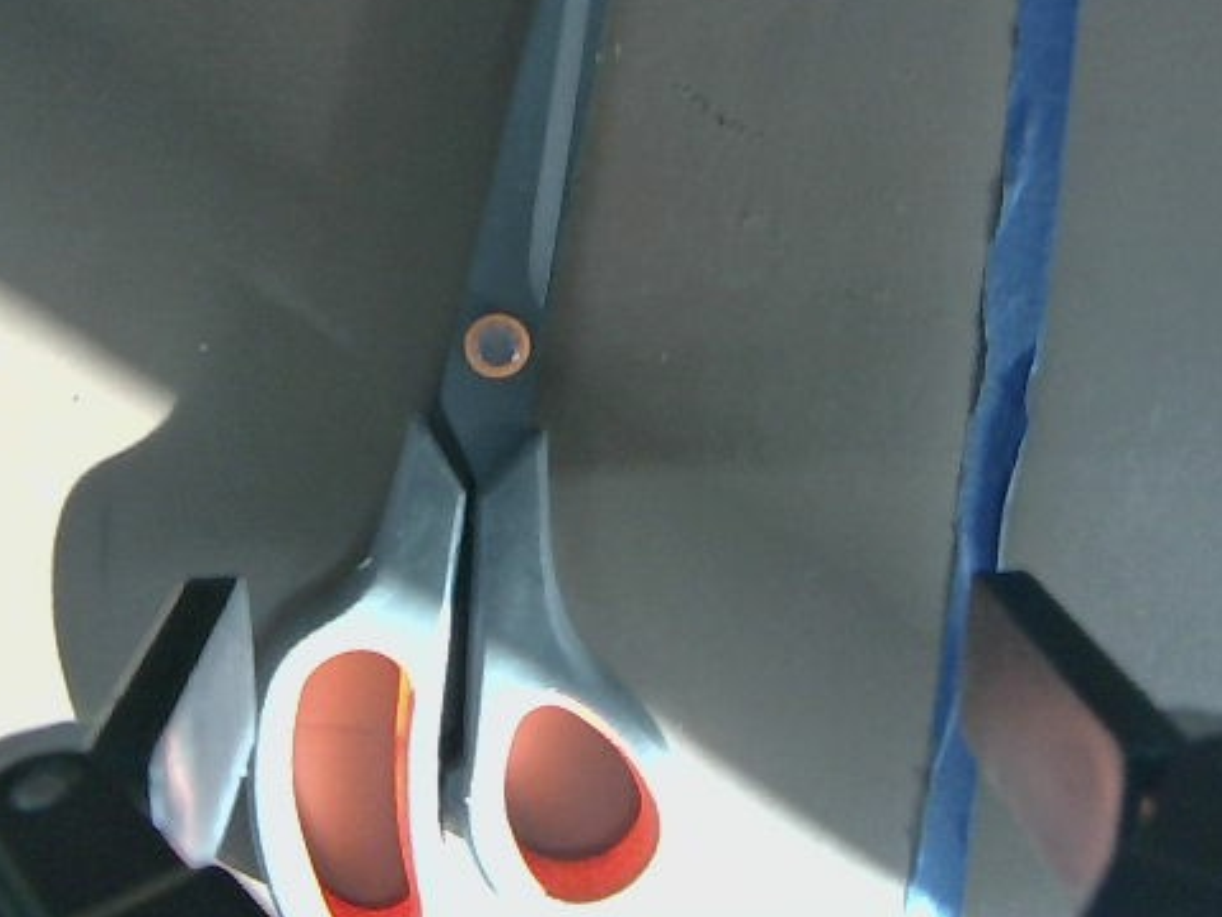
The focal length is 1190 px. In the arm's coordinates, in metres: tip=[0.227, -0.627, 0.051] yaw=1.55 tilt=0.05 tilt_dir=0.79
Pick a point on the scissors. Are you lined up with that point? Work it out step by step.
Scissors: at (444, 704)
Going straight down, the gripper lands at: (583, 469)
Offset right in the image ≈ -0.024 m
Offset up in the image ≈ -0.038 m
Image right, in the arm's axes = (cos(yaw), sin(yaw)) = (cos(1.55), sin(1.55)) = (0.021, 1.000)
Image up, in the arm's axes = (-sin(yaw), cos(yaw)) = (-1.000, 0.021)
Move = offset right × image right + offset up × image up = -0.024 × (0.021, 1.000) + (-0.038) × (-1.000, 0.021) = (0.037, -0.025) m
Target = tip + move = (0.227, -0.627) + (0.037, -0.025) = (0.264, -0.652) m
Distance to move = √(0.037² + (-0.025)²) = 0.045 m
Lined up (within 0.02 m)? 0.045 ≥ 0.02, so no
